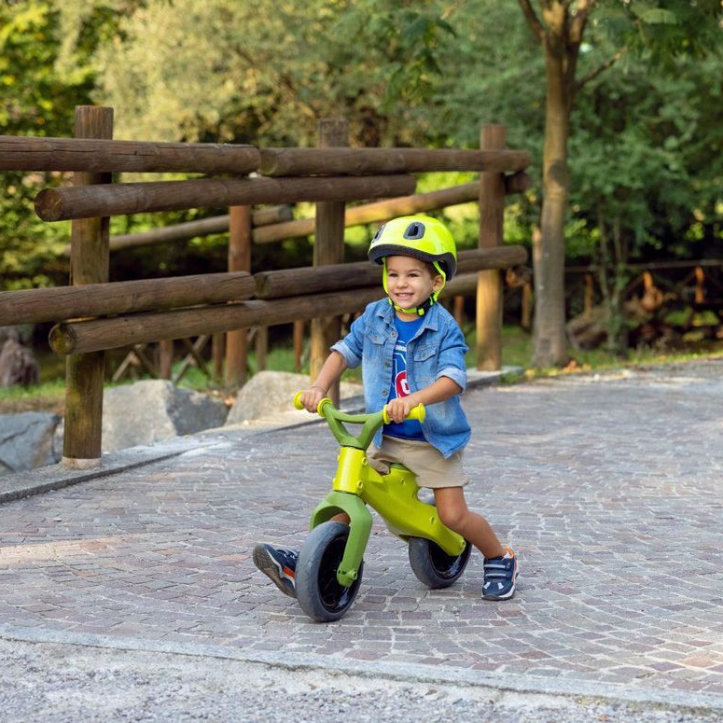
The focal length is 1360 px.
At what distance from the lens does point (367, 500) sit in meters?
4.83

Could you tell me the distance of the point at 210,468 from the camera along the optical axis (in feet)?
25.0

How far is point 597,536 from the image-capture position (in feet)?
20.0

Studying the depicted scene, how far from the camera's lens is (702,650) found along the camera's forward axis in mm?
4442

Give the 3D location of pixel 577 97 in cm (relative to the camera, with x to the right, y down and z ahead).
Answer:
(314, -383, 1965)

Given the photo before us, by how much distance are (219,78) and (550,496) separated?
48.3 ft

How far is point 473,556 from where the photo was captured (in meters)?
5.79

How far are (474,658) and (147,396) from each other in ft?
21.1

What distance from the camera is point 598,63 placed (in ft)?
58.2

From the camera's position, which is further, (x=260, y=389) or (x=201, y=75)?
(x=201, y=75)

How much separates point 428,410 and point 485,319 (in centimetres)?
672

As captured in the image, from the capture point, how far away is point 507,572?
199 inches

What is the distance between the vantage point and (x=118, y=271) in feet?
75.7

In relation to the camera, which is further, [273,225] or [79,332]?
[273,225]

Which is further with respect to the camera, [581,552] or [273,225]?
[273,225]

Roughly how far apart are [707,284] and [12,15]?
480 inches

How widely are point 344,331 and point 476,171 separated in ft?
19.9

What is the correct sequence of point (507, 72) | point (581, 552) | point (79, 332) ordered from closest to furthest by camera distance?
1. point (581, 552)
2. point (79, 332)
3. point (507, 72)

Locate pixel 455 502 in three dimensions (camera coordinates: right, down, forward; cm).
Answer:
(35, 52, 497)

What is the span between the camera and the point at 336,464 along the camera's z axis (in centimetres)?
778

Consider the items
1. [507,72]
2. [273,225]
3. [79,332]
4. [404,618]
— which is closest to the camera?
[404,618]

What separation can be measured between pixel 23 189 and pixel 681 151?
10061 millimetres

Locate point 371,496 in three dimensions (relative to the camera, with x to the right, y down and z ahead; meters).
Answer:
(0.04, 0.48, 4.82)
